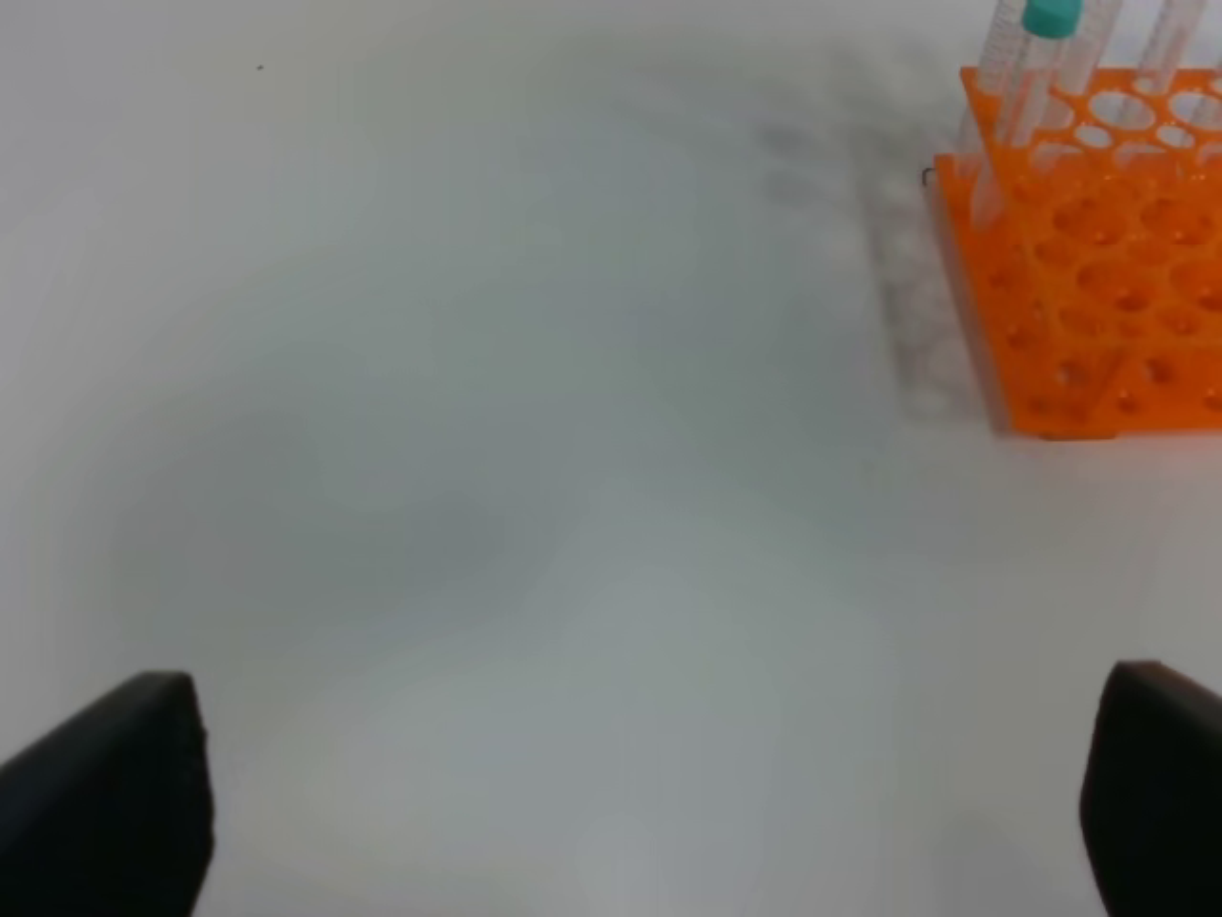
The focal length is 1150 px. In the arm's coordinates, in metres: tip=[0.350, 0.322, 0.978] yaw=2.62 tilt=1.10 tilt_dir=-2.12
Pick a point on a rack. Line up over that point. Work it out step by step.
Rack: at (1098, 270)
Where the gripper would land: below the image
Error right in the image ~ 0.206 m
Error up in the image ~ 0.311 m
Image right, in the arm's axes = (cos(yaw), sin(yaw)) = (cos(2.62), sin(2.62)) = (-0.867, 0.498)
Image up, in the arm's axes = (-sin(yaw), cos(yaw)) = (-0.498, -0.867)
Move = error right * image right + error up * image up = 0.206 * (-0.867, 0.498) + 0.311 * (-0.498, -0.867) = (-0.333, -0.167) m
Goal = tip + move = (0.350, 0.322) + (-0.333, -0.167) = (0.017, 0.155) m
Length of the move = sqrt((-0.333)**2 + (-0.167)**2) = 0.373 m
Lined up before the move (within 0.02 m)? 0.373 >= 0.02, so no
